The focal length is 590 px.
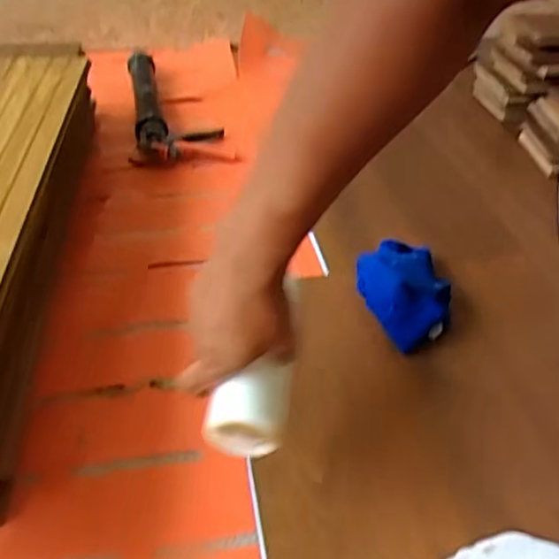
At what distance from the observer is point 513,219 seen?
100.1cm

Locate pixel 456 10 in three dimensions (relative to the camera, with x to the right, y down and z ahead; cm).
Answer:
(9.9, -15.0, 33.1)

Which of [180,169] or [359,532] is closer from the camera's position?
[359,532]

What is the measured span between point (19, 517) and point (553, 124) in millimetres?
1009

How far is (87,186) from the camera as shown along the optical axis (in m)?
1.101

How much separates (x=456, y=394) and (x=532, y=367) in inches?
4.07

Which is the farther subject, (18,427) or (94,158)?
(94,158)

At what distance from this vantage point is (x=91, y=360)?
767 millimetres

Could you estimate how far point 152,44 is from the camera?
1.487m

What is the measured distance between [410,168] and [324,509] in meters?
0.621

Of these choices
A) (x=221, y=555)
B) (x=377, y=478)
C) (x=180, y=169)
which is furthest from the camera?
(x=180, y=169)

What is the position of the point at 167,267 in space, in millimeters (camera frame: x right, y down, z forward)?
(-160, -17, 849)

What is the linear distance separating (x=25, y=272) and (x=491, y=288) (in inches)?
23.75

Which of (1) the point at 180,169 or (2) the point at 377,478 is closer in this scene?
(2) the point at 377,478

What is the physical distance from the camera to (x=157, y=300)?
84.3 centimetres

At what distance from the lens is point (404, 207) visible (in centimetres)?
98.1

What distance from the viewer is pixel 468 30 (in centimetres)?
34.6

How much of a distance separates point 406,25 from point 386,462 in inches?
17.09

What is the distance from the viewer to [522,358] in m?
0.719

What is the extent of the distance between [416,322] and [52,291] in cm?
48.1

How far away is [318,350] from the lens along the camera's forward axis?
807mm

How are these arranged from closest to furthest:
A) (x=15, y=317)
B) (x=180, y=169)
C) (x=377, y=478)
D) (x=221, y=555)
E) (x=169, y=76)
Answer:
(x=221, y=555)
(x=377, y=478)
(x=15, y=317)
(x=180, y=169)
(x=169, y=76)

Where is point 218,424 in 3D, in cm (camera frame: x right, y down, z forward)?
(-4.8, 11.4, 46.5)
